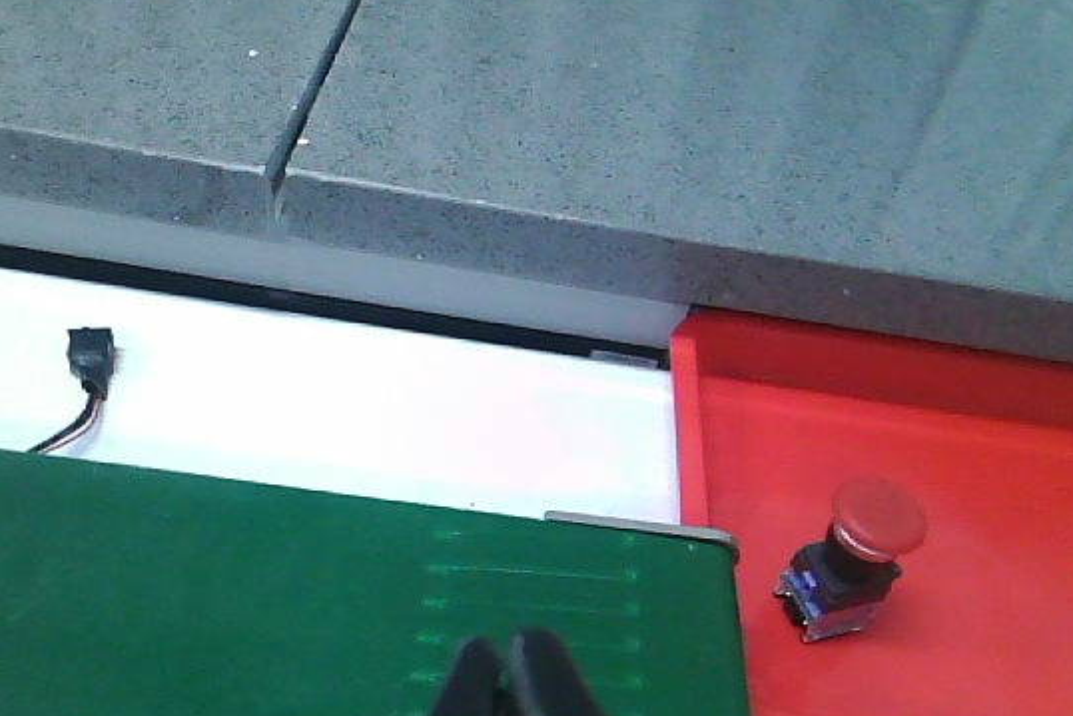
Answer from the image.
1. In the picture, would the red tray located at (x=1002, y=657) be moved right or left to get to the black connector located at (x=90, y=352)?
Left
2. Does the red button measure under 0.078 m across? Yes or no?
Yes
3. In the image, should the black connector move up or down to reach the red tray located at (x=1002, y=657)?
Down
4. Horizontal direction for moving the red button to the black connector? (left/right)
Left
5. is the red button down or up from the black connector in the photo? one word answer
Down
